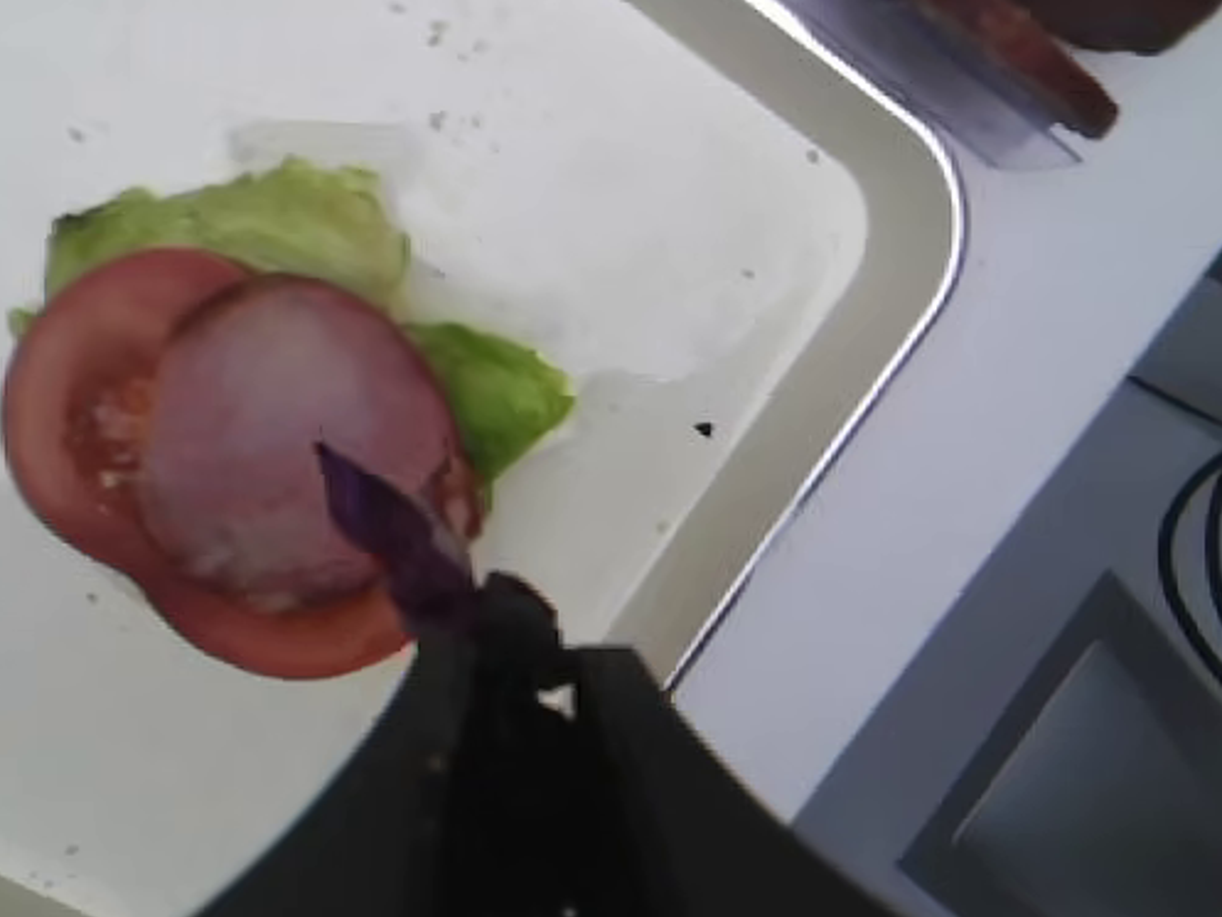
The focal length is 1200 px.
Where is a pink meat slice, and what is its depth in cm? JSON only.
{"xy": [291, 365], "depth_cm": 21.2}
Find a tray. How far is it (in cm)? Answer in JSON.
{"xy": [647, 183], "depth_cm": 25.5}
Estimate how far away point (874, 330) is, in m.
0.255
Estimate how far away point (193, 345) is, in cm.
21.1
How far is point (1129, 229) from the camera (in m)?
0.273
